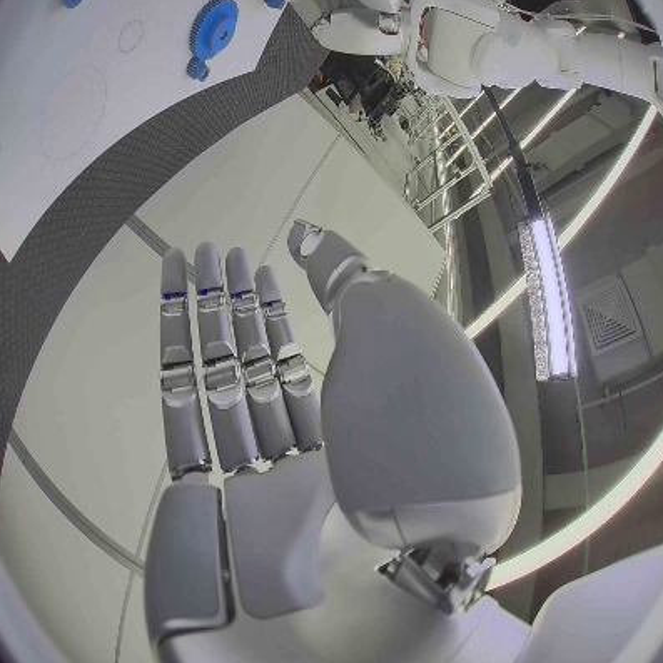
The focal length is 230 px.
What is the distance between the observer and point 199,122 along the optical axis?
273 millimetres

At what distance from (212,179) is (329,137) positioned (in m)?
0.748

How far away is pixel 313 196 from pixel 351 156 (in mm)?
365

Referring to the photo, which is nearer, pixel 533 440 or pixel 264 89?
pixel 264 89

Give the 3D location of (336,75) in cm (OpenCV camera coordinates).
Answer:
(2.5, -172.7, 142.6)

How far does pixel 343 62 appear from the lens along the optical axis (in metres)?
1.340

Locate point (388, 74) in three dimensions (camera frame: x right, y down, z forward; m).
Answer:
(0.441, -1.643, 1.302)

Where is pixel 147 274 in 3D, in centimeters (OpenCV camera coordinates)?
(-91.4, -21.1, 89.3)

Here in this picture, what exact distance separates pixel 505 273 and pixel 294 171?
221.1 centimetres

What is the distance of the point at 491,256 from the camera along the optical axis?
6.914ft

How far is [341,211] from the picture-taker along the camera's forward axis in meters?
1.276

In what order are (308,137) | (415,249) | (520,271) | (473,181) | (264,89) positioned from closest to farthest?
(264,89) → (308,137) → (415,249) → (520,271) → (473,181)

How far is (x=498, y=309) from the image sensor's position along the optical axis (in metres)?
1.367

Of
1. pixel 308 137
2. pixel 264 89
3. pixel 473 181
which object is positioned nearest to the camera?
pixel 264 89

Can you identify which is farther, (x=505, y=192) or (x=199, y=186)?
(x=505, y=192)

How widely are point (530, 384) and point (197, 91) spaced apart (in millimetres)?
2545

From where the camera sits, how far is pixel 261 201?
113.8 centimetres

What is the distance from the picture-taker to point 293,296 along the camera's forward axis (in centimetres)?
121.3

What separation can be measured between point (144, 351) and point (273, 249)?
829 mm

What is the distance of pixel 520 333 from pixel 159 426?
9.717 feet

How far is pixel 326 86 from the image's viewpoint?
5.035ft

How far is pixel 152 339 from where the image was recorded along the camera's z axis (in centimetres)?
97.1

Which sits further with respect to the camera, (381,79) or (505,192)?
(505,192)
